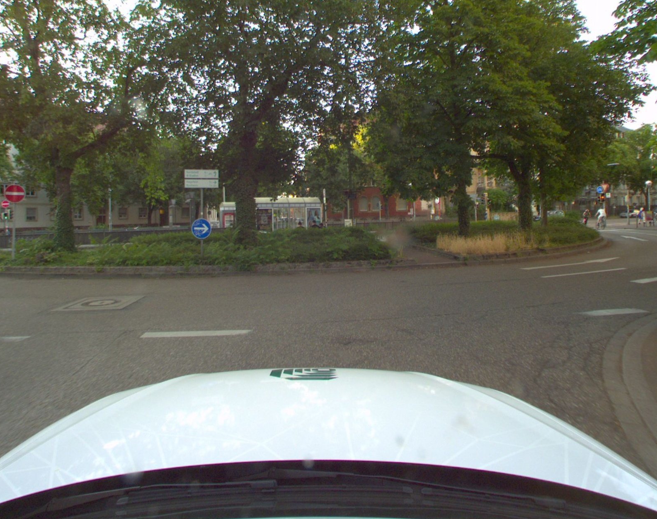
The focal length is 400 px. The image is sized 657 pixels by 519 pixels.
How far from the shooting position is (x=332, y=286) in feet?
29.0

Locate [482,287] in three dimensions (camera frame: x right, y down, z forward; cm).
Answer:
(309, 52, 859)

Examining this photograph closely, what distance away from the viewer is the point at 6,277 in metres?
11.6

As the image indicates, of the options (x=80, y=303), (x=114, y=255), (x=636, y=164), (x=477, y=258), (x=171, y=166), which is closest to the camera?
(x=80, y=303)

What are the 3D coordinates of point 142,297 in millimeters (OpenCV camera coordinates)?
(-3777, 754, 7963)

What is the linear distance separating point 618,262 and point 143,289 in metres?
13.1

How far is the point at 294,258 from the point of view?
12.0m

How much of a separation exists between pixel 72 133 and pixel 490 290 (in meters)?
12.0

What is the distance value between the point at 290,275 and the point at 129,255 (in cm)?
497

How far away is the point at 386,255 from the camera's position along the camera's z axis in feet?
40.8

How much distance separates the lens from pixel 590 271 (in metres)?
10.6

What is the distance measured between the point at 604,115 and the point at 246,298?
770 inches

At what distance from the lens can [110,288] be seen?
30.1 feet

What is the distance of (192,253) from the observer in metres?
12.2

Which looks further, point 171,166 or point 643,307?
point 171,166

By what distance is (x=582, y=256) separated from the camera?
14.5 m

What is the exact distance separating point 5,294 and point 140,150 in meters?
7.66

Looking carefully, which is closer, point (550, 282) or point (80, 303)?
point (80, 303)

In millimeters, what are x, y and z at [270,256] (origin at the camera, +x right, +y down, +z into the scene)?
(-1761, -108, 11814)

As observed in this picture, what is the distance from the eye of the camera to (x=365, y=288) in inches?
336

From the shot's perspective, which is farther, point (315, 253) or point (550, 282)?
point (315, 253)

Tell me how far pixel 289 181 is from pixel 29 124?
373 inches

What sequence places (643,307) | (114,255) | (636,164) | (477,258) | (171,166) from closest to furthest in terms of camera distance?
1. (643,307)
2. (114,255)
3. (477,258)
4. (171,166)
5. (636,164)
